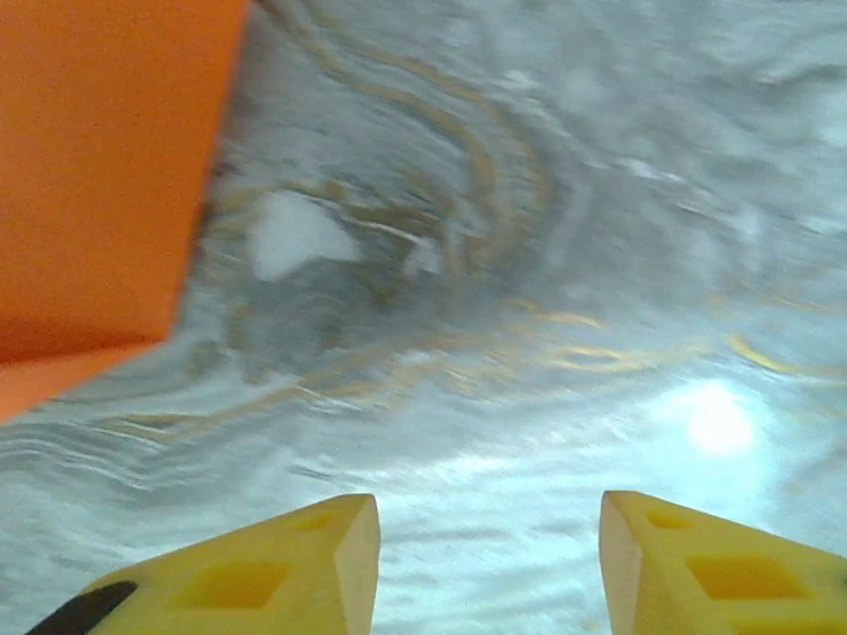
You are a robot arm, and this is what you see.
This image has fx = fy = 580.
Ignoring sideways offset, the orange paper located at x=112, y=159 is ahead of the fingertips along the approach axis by 3 cm.
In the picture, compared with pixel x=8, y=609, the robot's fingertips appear higher.
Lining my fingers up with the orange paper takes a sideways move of 7 cm to the left.
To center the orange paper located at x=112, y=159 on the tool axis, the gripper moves 7 cm to the left and 5 cm up.
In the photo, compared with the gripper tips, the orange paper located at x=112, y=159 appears higher.
